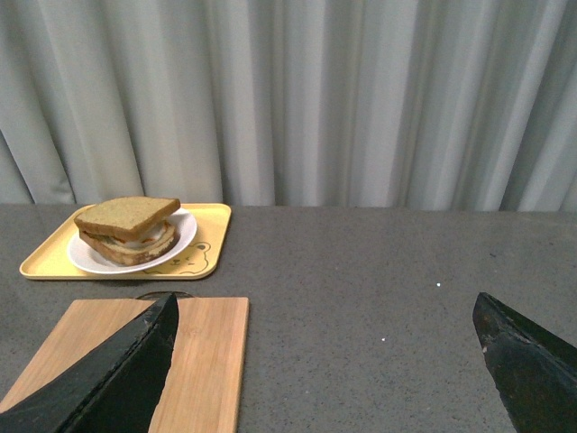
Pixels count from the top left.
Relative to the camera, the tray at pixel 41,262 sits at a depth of fifty-eight centimetres.
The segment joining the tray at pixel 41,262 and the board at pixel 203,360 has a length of thirty-eight centimetres.
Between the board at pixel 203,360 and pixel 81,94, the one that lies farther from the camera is pixel 81,94.
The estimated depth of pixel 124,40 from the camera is sixty-one centimetres.
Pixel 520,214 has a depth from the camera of seventy-one centimetres.
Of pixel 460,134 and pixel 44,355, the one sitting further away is pixel 460,134.
